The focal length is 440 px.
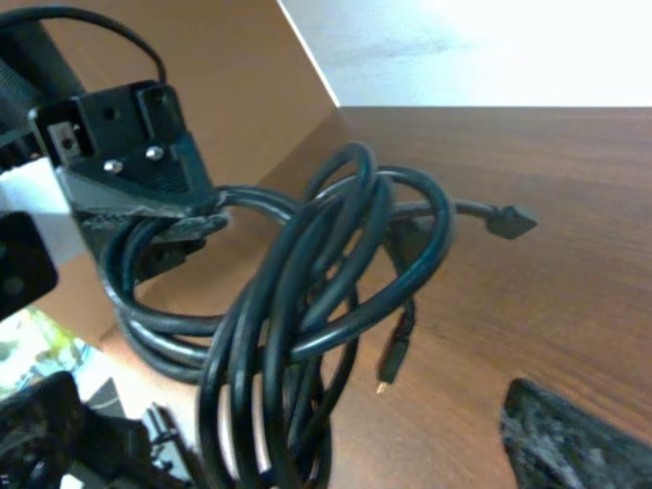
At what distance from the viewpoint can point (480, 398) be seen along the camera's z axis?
1.474ft

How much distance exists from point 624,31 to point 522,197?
22.8cm

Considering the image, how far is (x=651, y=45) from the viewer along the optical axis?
0.554 m

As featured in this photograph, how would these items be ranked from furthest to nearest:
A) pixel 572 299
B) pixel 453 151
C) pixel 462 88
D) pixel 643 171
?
pixel 462 88 > pixel 453 151 > pixel 643 171 > pixel 572 299

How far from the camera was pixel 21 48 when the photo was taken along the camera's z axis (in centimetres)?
23.4

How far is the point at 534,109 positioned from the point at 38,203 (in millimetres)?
730

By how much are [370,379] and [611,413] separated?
0.236 meters

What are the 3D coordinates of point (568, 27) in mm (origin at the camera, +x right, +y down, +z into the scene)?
(321, -288, 603)

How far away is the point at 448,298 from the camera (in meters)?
0.553

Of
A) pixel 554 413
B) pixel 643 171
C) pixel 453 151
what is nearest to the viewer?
pixel 554 413

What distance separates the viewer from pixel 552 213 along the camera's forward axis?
0.566 metres

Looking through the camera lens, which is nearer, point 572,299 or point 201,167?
point 201,167

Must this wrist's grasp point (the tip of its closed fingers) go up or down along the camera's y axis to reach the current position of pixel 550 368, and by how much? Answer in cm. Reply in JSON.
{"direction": "down", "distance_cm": 8.5}

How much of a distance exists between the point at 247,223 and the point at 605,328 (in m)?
0.694

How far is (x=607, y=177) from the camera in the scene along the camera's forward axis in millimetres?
562

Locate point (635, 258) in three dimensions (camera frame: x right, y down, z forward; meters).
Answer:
(0.316, 0.015, 0.472)

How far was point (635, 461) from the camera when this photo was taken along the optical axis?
0.218 feet

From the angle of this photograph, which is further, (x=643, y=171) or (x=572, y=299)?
(x=643, y=171)

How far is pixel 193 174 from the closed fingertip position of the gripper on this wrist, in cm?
13.8

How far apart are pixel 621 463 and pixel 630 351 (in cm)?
41.9

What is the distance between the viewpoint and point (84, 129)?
0.703 feet

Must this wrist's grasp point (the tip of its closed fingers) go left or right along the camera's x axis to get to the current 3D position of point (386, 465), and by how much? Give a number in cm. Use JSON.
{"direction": "right", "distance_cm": 6.7}

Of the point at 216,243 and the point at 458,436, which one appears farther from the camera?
the point at 216,243

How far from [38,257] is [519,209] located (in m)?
0.555

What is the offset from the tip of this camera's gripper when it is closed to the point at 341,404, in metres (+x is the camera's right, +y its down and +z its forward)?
(0.024, 0.153, 0.426)

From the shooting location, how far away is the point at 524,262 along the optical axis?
53.5 centimetres

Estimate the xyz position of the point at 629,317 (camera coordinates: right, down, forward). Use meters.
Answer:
(0.286, 0.069, 0.435)
